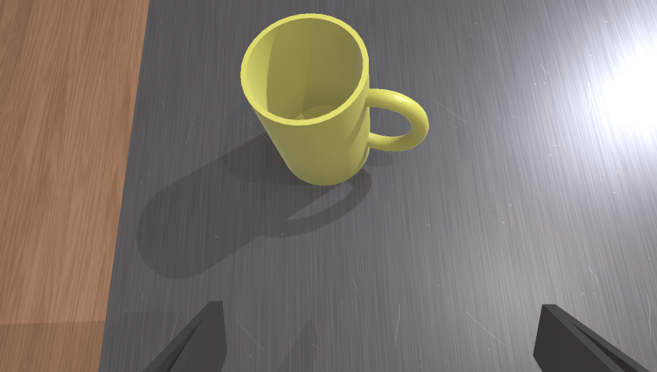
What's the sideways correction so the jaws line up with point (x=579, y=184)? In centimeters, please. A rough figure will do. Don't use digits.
sixteen centimetres right
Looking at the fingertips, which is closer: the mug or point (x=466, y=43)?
the mug
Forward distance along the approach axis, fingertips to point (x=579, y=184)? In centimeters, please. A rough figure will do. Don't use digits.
eighteen centimetres
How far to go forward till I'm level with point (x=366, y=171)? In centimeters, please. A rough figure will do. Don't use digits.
twenty centimetres
